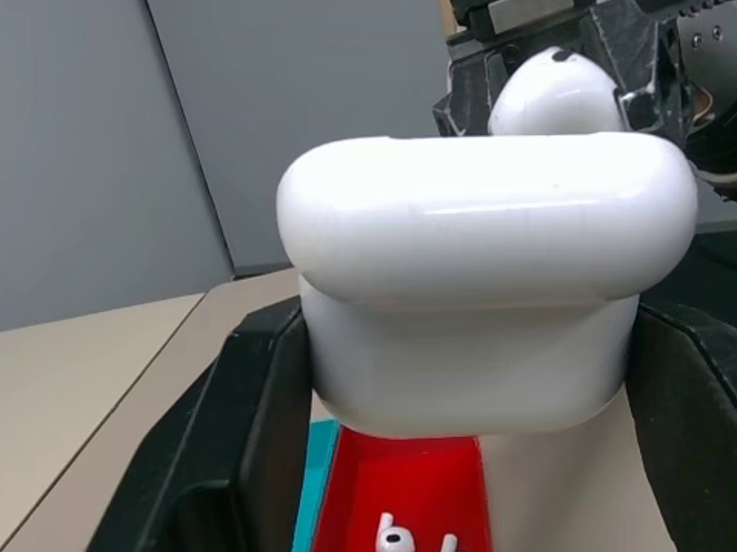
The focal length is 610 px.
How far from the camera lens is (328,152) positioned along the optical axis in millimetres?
75

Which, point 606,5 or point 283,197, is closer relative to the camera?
point 283,197

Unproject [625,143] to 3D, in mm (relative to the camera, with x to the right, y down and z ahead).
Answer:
(31, -16, 71)

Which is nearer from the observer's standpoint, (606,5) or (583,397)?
(583,397)

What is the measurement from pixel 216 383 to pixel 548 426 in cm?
5.0

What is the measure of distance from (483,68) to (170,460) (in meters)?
0.119

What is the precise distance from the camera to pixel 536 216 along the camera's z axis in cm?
7.0

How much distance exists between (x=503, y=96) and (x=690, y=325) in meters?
0.066

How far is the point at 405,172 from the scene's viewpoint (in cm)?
7.3

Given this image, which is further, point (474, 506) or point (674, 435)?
point (474, 506)

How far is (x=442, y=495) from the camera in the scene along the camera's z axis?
0.946ft

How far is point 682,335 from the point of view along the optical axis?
0.246 feet

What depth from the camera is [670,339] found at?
0.078 m

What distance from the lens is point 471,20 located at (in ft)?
0.479

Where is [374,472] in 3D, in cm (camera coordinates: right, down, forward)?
(0.3, 10.4, 31.7)

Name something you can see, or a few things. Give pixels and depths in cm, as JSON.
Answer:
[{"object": "red tray", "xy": [393, 491], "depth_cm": 30.0}]

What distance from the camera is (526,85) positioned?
0.385 ft

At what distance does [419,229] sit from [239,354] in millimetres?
28
